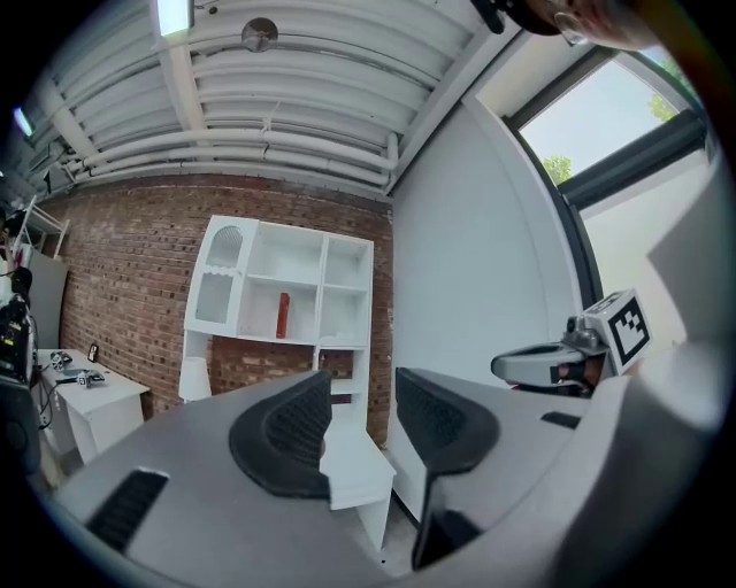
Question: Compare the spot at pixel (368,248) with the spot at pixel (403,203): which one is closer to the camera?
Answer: spot at pixel (368,248)

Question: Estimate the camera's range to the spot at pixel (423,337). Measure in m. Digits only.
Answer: 1.006

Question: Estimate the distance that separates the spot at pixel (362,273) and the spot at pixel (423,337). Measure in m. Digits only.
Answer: 0.556

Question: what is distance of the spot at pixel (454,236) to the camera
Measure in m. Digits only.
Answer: 0.853

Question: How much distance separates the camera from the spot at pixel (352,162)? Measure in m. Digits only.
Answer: 1.197

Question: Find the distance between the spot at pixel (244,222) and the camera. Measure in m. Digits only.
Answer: 0.811

